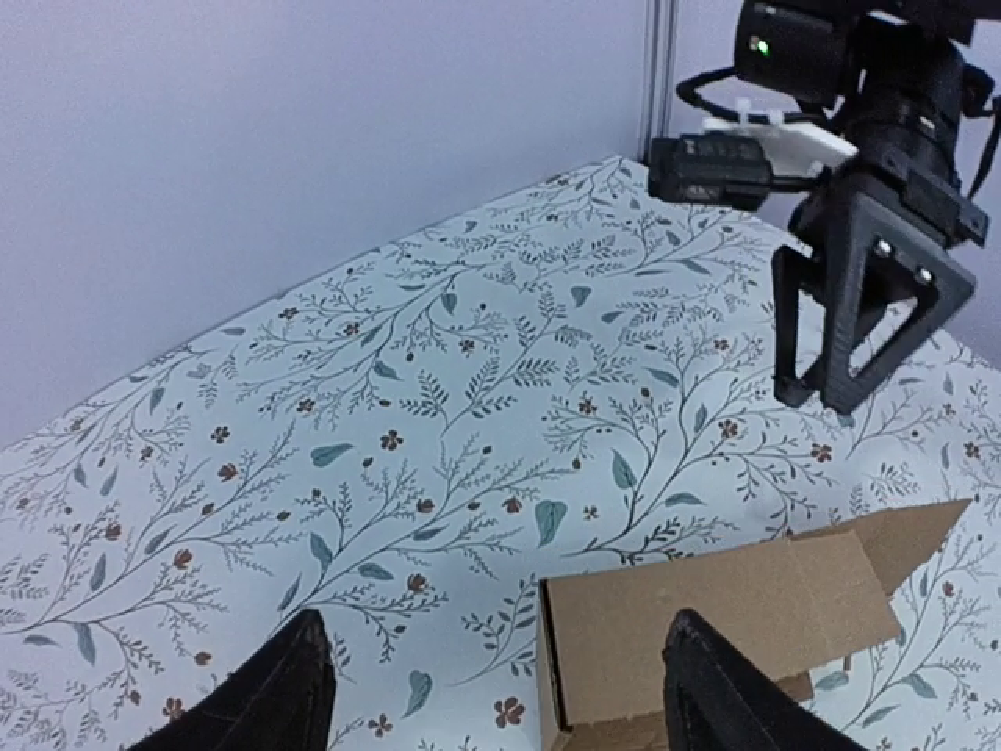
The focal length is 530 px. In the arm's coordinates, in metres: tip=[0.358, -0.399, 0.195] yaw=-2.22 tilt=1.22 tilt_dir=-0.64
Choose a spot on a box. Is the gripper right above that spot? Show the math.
Box: pixel (801, 601)
Spot straight below the gripper: (506, 736)
Gap right in the picture ≈ 0.117 m
Gap up in the picture ≈ 0.029 m
Picture right, in the arm's axes = (cos(yaw), sin(yaw)) = (cos(-2.22), sin(-2.22)) = (-0.605, -0.797)
Picture up, in the arm's axes = (-sin(yaw), cos(yaw)) = (0.797, -0.605)
Move = gap right · picture right + gap up · picture up = 0.117 · (-0.605, -0.797) + 0.029 · (0.797, -0.605) = (-0.048, -0.111) m
Target = tip + move = (0.358, -0.399) + (-0.048, -0.111) = (0.310, -0.510) m
Distance to move = √((-0.048)² + (-0.111)²) = 0.121 m
Lined up (within 0.02 m)? 0.121 ≥ 0.02, so no
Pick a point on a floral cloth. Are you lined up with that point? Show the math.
Floral cloth: pixel (520, 395)
Spot straight below the gripper: (506, 736)
Gap right in the picture ≈ 0.012 m
Gap up in the picture ≈ 0.237 m
Picture right, in the arm's axes = (cos(yaw), sin(yaw)) = (cos(-2.22), sin(-2.22)) = (-0.605, -0.797)
Picture up, in the arm's axes = (-sin(yaw), cos(yaw)) = (0.797, -0.605)
Move = gap right · picture right + gap up · picture up = 0.012 · (-0.605, -0.797) + 0.237 · (0.797, -0.605) = (0.182, -0.153) m
Target = tip + move = (0.358, -0.399) + (0.182, -0.153) = (0.540, -0.552) m
Distance to move = √(0.182² + (-0.153)²) = 0.238 m
Lined up (within 0.02 m)? 0.238 ≥ 0.02, so no
